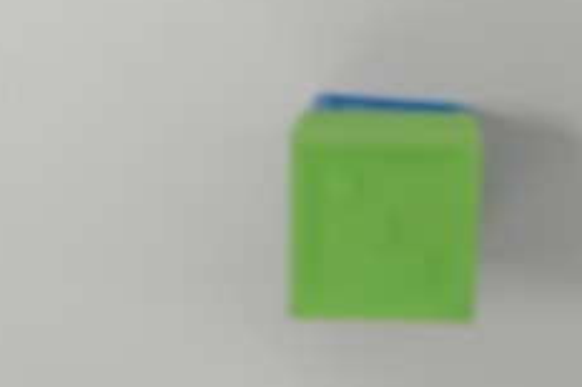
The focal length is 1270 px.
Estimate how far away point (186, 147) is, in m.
0.456
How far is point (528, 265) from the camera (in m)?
0.466
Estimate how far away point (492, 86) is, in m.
0.449
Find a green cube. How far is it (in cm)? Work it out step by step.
Pixel: (382, 179)
Endpoints: (292, 209), (477, 209)
Size in the image = 477 - 292 = 185 px
Real size ≈ 5.2 cm
Distance = focal length * real size / size in the image = 1270 * 5.2 / 185 = 35.7 cm
